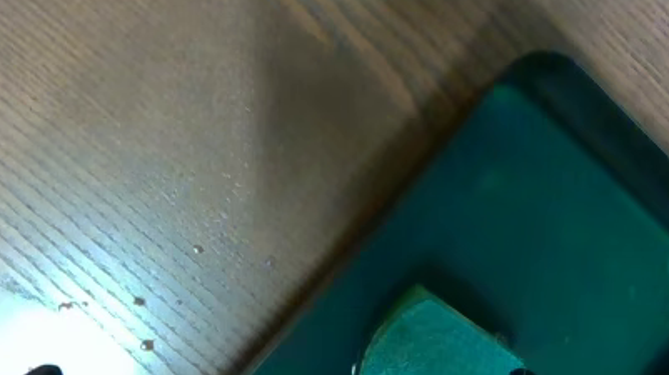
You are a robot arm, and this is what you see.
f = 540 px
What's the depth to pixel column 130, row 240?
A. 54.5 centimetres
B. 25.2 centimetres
B
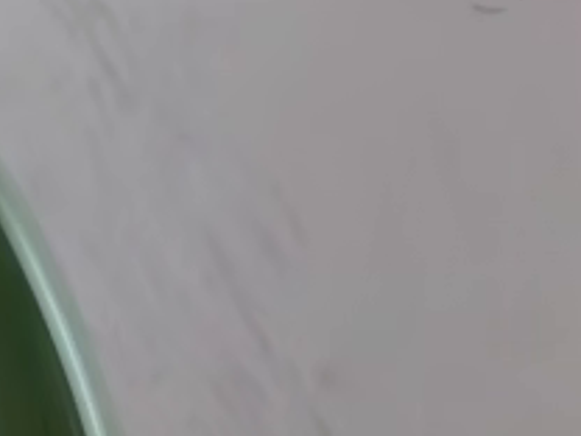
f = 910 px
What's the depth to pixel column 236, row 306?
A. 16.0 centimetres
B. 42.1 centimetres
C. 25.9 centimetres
B
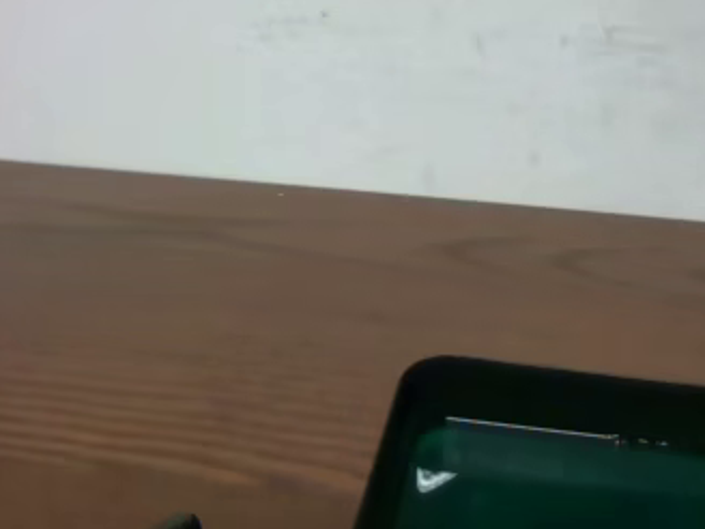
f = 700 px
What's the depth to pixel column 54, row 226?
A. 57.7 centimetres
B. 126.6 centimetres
A
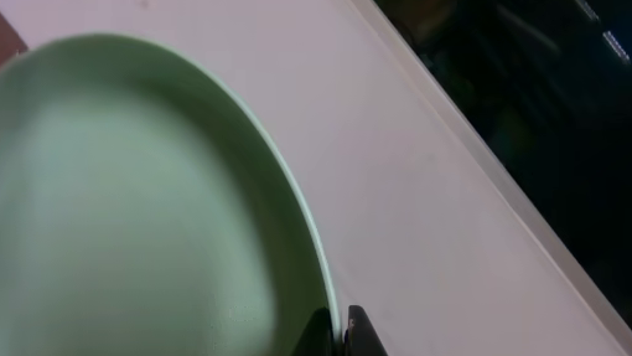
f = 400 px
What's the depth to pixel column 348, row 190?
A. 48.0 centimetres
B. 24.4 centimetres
A
